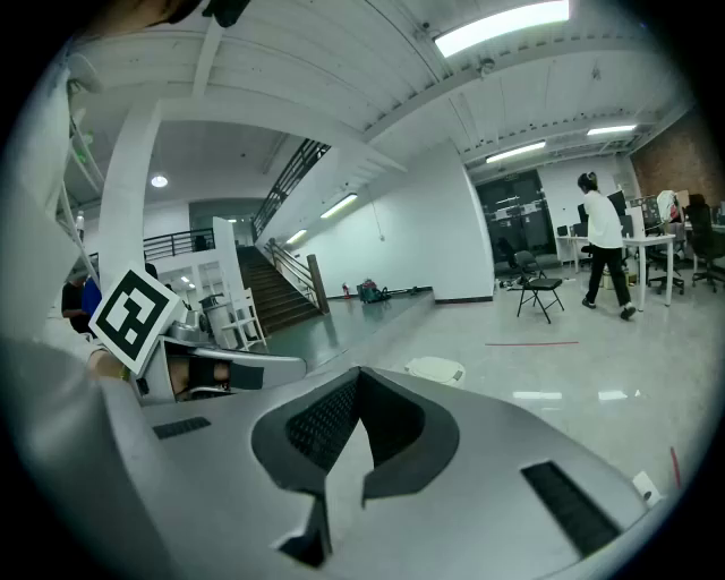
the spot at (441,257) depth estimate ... 2.87 meters
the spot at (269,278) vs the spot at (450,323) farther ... The spot at (269,278)
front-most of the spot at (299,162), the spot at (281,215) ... The spot at (299,162)
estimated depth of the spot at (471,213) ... 2.36 meters
